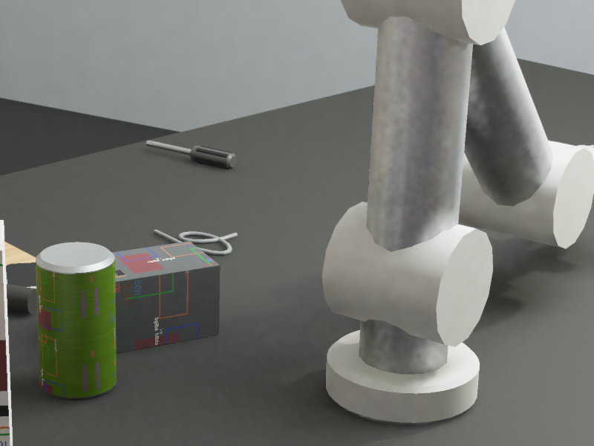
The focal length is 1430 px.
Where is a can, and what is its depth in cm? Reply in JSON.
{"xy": [76, 320], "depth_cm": 118.4}
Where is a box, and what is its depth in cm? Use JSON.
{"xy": [165, 296], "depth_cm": 130.8}
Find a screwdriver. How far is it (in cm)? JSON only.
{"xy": [202, 154], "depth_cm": 184.5}
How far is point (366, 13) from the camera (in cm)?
112.8
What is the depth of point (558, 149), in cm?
138.2
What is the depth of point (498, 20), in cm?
112.7
